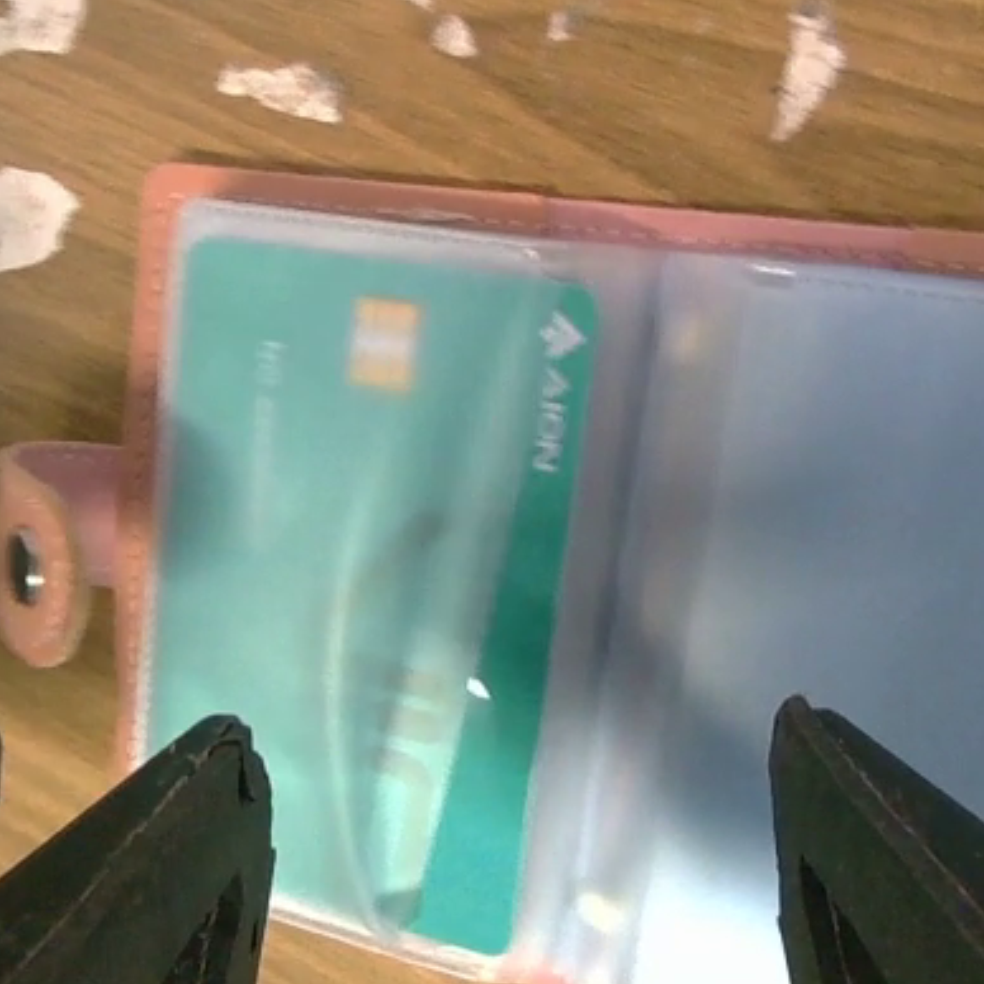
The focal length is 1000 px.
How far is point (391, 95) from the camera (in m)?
0.131
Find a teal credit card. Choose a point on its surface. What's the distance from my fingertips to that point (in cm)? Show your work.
Where the fingertips would meet: at (521, 771), depth ≈ 9.6 cm
Teal credit card: at (374, 414), depth ≈ 12.2 cm
Ahead = object depth - fingertip depth = 12.2 - 9.6 = 2.6 cm
Right of the fingertips ≈ -1.8 cm
Down from the fingertips ≈ -3.5 cm
Distance = √(ahead² + right² + down²) = √(2.6² + (-1.8)² + (-3.5)²) = 4.7 cm
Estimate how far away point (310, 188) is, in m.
0.136
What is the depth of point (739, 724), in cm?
12.3
